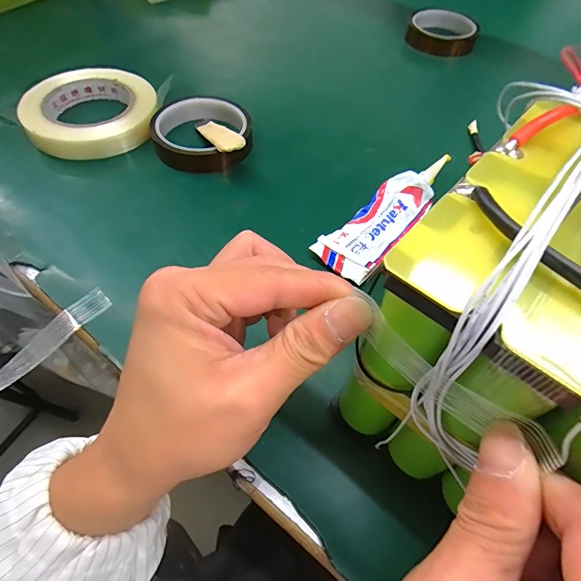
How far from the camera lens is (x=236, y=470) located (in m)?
0.225

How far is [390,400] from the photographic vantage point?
17.5cm

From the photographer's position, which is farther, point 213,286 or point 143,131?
point 143,131

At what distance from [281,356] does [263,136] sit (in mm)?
285

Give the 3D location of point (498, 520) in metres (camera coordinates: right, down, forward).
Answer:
(0.061, 0.068, 0.118)

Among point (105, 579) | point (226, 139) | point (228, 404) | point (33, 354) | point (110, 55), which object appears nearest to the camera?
point (228, 404)

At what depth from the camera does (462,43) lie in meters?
0.505

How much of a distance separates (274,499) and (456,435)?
111mm

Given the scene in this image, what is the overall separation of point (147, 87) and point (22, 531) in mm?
371

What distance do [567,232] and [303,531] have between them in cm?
18.6

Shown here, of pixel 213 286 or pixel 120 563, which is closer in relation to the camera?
pixel 213 286

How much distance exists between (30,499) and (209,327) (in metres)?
0.111

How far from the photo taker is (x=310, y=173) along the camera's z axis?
36.8cm

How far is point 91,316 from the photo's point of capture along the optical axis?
10.78 inches

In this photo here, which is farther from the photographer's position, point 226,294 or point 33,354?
point 33,354

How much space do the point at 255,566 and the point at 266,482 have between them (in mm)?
148

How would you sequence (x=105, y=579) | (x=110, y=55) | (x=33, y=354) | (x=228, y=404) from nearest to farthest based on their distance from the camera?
(x=228, y=404) → (x=105, y=579) → (x=33, y=354) → (x=110, y=55)

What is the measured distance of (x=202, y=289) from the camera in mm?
152

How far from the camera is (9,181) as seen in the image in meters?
0.349

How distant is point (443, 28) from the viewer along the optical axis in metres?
0.526

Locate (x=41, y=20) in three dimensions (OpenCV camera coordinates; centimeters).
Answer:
(-34.0, -36.8, 54.6)

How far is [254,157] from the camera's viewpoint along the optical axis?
0.381 metres

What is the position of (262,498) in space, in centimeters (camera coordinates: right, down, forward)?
(-1.5, 11.3, 21.9)
